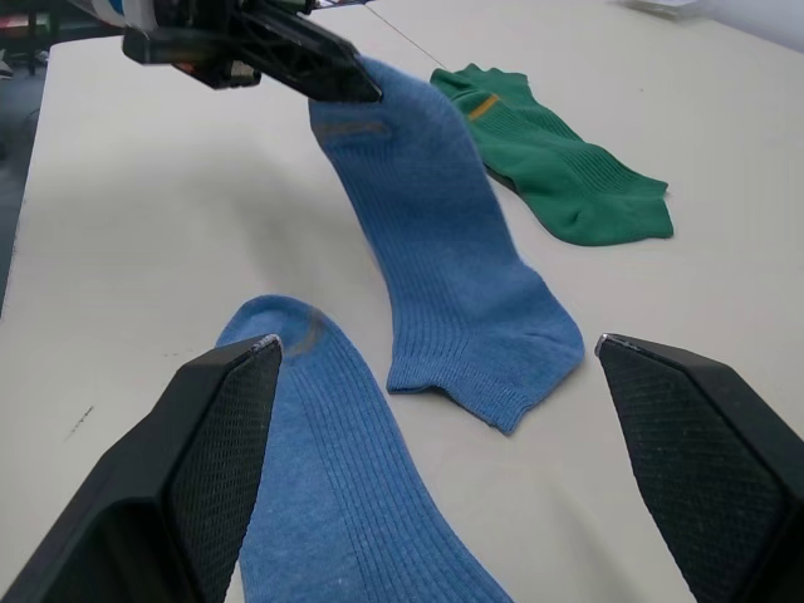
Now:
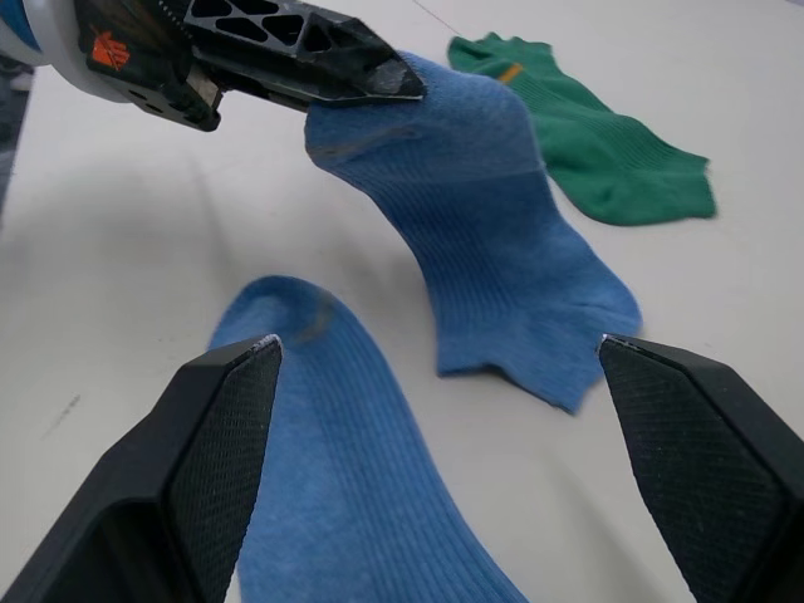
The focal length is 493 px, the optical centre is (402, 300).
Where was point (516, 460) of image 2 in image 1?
[487, 458]
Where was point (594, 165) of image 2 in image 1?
[563, 190]
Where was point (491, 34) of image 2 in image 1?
[471, 65]
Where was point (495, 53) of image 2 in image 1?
[474, 84]
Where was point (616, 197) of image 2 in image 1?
[582, 220]
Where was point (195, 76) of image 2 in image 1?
moved
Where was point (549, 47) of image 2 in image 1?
[525, 77]
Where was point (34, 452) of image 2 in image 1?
[51, 458]
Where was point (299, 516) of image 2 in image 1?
[293, 509]
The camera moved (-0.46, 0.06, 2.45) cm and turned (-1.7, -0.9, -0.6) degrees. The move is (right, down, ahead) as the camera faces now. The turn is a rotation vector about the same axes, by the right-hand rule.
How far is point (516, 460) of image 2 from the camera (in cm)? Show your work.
Match in image 1: (487, 458)
Lens distortion: small
Corrected for the turn = (487, 458) rotated by (1.7, 0.9, 0.6) degrees = (493, 443)
Parallax in x = 493 − 516 = -23 px
Pixels from centre = 493 − 402 = 91 px
Depth = (focal length × move right − pixels from centre × move ahead) ÷ parallax = (493 × (-0.46) − 91 × 2.45) ÷ (-23) = (-226.78 − 222.95) ÷ (-23) = -449.73 ÷ (-23) = 19.6 cm
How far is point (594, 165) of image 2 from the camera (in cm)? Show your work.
Match in image 1: (563, 190)
Lens distortion: small
Corrected for the turn = (563, 190) rotated by (1.7, 0.9, 0.6) degrees = (574, 176)
Parallax in x = 574 − 594 = -20 px
Pixels from centre = 574 − 402 = 172 px
Depth = (focal length × move right − pixels from centre × move ahead) ÷ parallax = (493 × (-0.46) − 172 × 2.45) ÷ (-20) = (-226.78 − 421.4) ÷ (-20) = -648.18 ÷ (-20) = 32.4 cm
